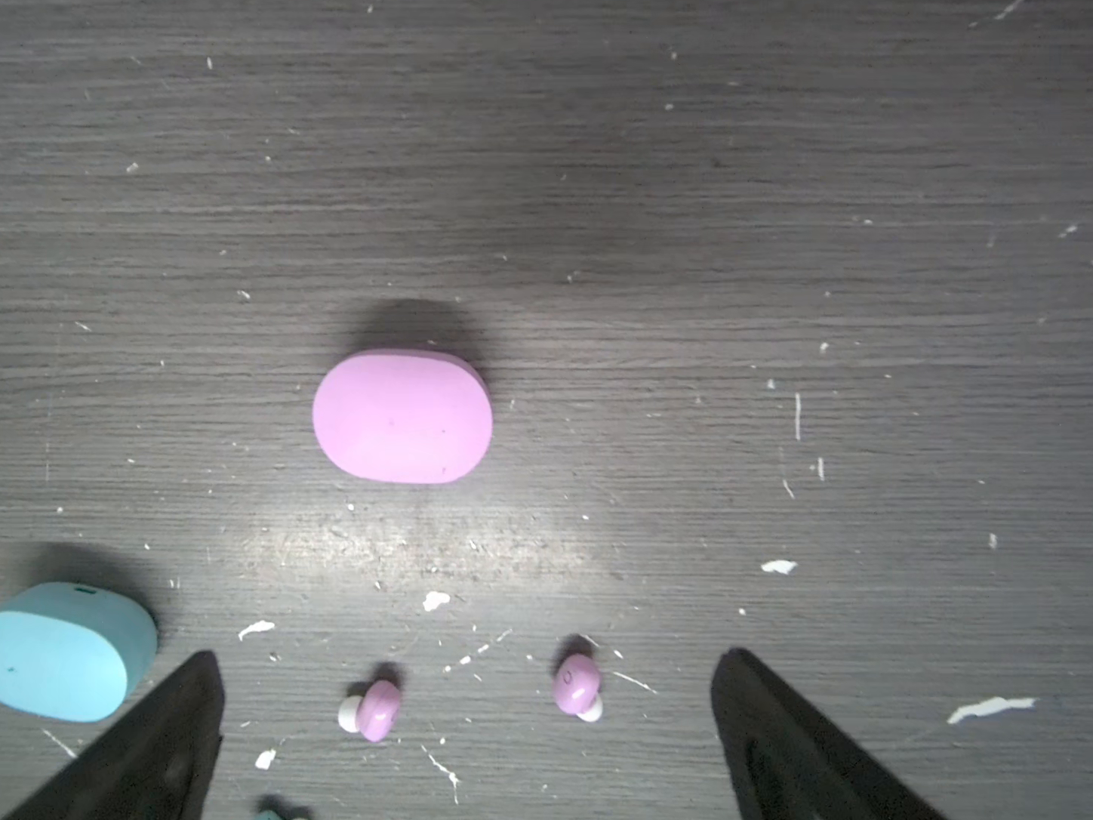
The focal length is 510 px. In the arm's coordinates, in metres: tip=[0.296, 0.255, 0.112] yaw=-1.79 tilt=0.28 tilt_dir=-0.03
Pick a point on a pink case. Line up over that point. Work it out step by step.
Pink case: at (403, 416)
Spot straight below the gripper: (498, 477)
Gap right in the image ≈ -0.029 m
Gap up in the image ≈ 0.029 m
Image right, in the arm's axes = (cos(yaw), sin(yaw)) = (cos(-1.79), sin(-1.79)) = (-0.217, -0.976)
Image up, in the arm's axes = (-sin(yaw), cos(yaw)) = (0.976, -0.217)
Move = gap right × image right + gap up × image up = -0.029 × (-0.217, -0.976) + 0.029 × (0.976, -0.217) = (0.035, 0.022) m
Target = tip + move = (0.296, 0.255) + (0.035, 0.022) = (0.331, 0.277) m
Length of the move = √(0.035² + 0.022²) = 0.041 m
Lined up already (within 0.02 m)? 0.041 ≥ 0.02, so no
